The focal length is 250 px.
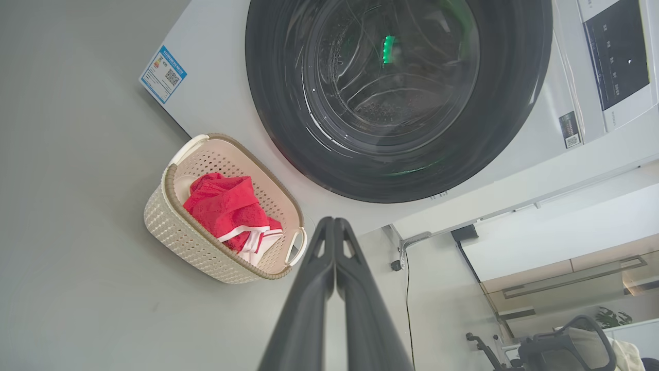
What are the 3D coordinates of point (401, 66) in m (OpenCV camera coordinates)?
(0.129, -0.241, 0.456)

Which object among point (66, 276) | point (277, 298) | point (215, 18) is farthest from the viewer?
point (277, 298)

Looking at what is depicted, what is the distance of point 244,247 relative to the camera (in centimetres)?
51.1

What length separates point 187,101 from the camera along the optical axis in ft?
1.73

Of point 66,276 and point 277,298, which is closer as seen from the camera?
point 66,276

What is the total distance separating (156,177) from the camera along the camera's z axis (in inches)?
19.27

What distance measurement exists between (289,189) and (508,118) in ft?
1.47

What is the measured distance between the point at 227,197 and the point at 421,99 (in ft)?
1.31

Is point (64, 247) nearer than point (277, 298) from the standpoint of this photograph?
Yes

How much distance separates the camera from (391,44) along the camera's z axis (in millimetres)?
443

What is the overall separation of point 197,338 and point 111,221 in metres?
0.26

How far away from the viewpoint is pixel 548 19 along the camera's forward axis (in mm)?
317

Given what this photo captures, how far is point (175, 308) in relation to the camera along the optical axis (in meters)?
0.45

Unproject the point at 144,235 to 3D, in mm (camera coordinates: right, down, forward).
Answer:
(-331, 65, 441)

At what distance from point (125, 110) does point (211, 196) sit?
23.9 centimetres

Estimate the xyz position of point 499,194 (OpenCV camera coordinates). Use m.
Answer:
(0.773, -0.021, 1.154)

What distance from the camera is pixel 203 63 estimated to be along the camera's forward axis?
483 mm

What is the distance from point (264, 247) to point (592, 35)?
67.9 centimetres

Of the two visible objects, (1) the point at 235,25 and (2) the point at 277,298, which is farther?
(2) the point at 277,298

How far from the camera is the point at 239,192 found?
18.18 inches

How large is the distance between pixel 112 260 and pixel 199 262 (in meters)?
0.13

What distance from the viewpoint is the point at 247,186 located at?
479 mm

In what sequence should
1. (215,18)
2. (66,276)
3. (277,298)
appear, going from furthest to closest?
(277,298), (215,18), (66,276)
